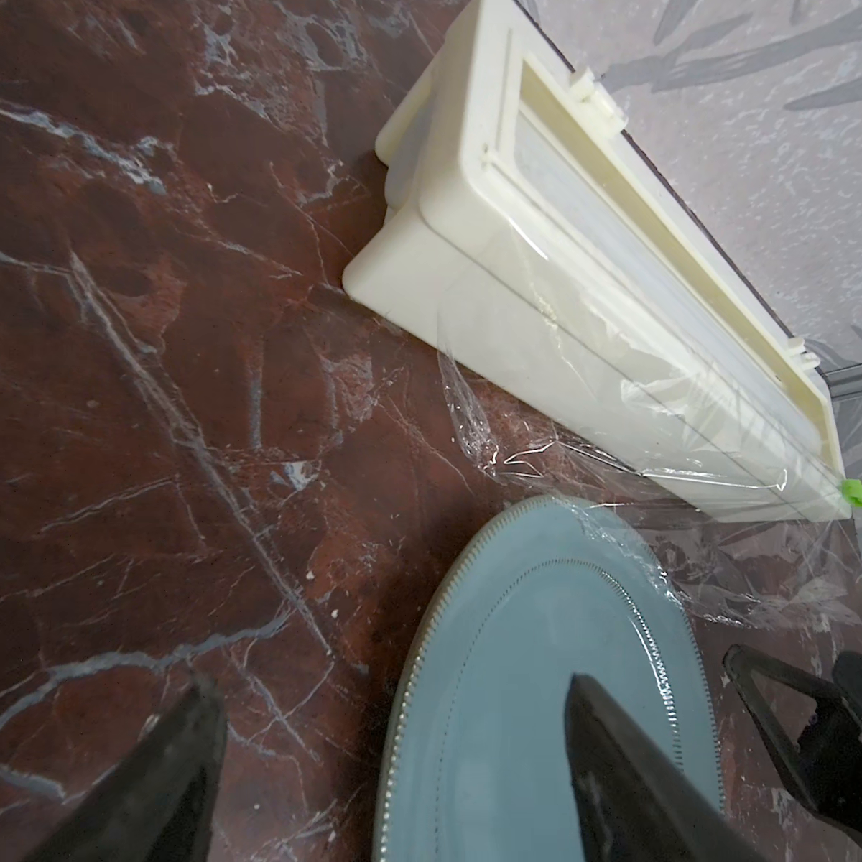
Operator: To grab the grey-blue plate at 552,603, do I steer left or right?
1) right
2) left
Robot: 1
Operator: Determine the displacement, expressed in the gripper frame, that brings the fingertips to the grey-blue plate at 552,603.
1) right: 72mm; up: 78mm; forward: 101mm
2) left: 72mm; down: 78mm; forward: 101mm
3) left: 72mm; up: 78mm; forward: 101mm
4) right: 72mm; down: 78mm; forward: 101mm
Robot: 4
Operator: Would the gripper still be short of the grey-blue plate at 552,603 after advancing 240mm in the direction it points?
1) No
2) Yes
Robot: 1
